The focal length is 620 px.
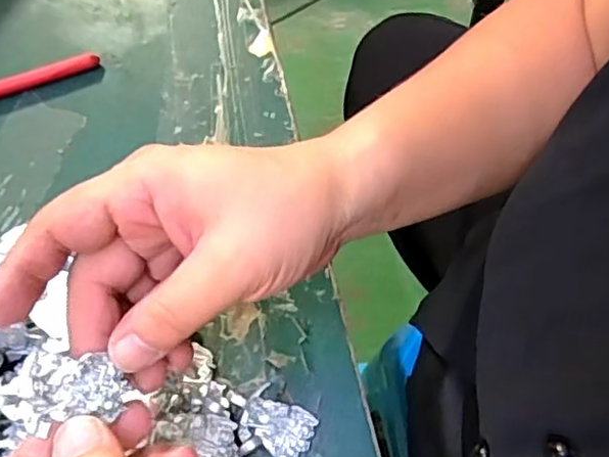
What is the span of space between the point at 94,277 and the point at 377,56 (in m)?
0.46

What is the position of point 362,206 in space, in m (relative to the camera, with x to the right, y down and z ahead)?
(0.023, -0.009, 0.243)

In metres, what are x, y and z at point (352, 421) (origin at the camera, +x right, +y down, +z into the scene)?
(0.023, 0.089, 0.287)

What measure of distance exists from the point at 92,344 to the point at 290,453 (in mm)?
105

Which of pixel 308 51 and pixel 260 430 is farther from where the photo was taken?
pixel 308 51

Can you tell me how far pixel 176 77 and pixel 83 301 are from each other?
0.18m

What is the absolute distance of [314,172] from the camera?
0.23 meters

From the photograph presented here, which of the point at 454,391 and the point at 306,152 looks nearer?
the point at 306,152

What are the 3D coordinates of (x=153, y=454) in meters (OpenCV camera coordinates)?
(-0.053, 0.080, 0.229)

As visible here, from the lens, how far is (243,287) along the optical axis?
21.7 centimetres

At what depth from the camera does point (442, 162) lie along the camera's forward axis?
0.873 feet

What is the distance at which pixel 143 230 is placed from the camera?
0.23m

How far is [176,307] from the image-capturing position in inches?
8.58

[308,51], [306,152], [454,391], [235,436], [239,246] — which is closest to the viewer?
[239,246]

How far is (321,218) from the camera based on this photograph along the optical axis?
22.8 cm

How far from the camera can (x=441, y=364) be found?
34.9 cm

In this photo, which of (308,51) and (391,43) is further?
(308,51)

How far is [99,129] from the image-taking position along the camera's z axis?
0.36m

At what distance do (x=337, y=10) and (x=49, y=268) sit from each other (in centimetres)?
117.8

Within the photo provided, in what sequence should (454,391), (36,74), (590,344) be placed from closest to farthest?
1. (590,344)
2. (454,391)
3. (36,74)

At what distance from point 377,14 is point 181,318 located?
4.030ft

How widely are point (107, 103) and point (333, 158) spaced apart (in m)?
0.19

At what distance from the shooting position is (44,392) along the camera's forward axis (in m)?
0.21
